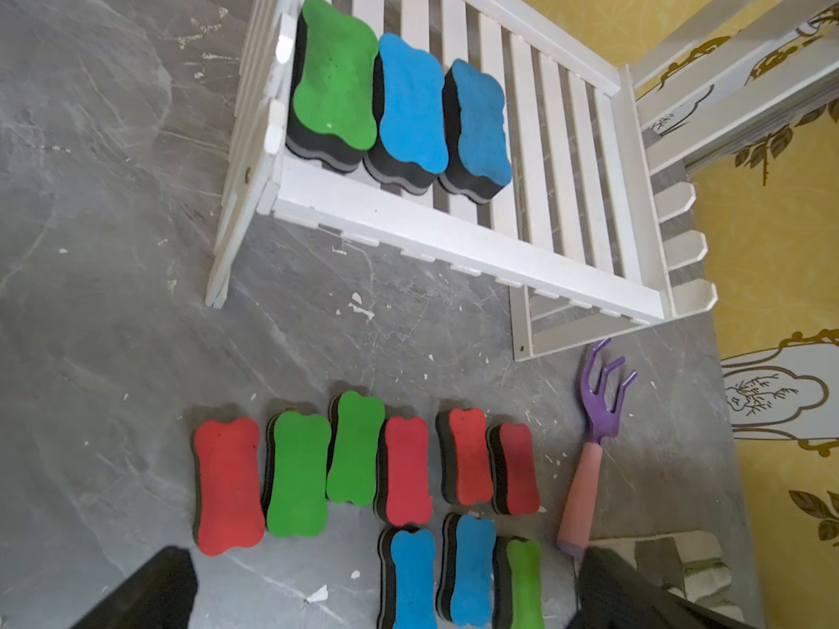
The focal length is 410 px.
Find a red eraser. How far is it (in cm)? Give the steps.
Pixel: (232, 524)
Endpoints: (198, 488), (259, 485)
Size in the image = √((259 - 198)² + (488 - 485)²) = 61 px
Actual size ≈ 3.4 cm
Depth = focal length · actual size / size in the image = 410 · 3.4 / 61 = 22.9 cm
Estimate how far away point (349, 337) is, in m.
0.33
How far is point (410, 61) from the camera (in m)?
0.21
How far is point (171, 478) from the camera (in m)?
0.25
